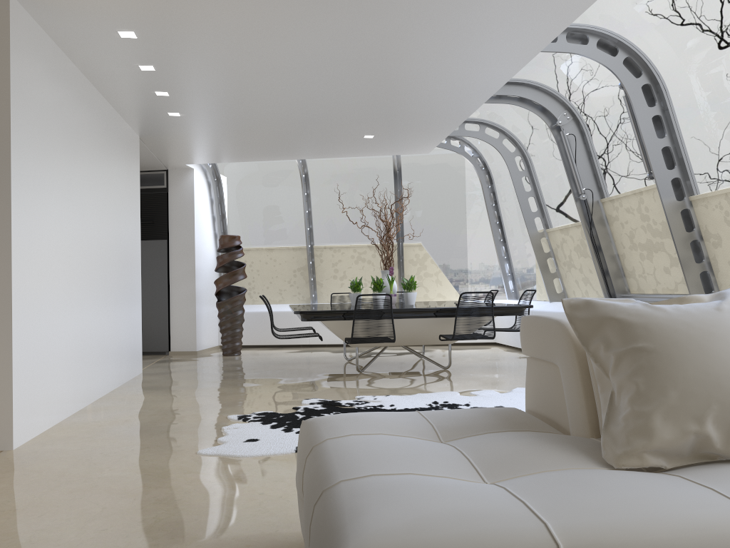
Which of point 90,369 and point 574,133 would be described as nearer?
point 90,369

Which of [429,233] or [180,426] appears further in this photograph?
[429,233]

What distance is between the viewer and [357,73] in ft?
18.6

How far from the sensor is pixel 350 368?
770cm

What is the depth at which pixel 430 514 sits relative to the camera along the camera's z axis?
1.32 m

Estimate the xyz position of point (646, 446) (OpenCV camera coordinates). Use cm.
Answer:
(74, 45, 166)

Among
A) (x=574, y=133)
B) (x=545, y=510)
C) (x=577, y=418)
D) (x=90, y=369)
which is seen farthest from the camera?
(x=574, y=133)

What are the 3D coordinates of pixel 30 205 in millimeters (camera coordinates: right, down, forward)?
(-2281, -464, 4309)

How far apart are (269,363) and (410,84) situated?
4190 mm

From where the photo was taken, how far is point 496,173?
9998mm

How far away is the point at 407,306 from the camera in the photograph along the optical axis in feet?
23.1

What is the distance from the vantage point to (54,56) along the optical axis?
191 inches

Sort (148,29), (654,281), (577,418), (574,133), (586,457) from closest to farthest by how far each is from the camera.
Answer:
(586,457)
(577,418)
(148,29)
(654,281)
(574,133)

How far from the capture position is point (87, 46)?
16.2ft

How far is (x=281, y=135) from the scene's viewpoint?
26.0 ft

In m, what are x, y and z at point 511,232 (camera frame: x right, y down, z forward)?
(2.36, -0.67, 10.17)

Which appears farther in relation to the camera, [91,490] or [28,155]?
[28,155]

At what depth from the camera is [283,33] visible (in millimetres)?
4778

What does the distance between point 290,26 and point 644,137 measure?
330 centimetres

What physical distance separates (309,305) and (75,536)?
5857 millimetres

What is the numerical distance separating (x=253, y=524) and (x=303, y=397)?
311 centimetres

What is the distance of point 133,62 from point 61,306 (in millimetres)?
2103

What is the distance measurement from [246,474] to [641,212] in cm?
498
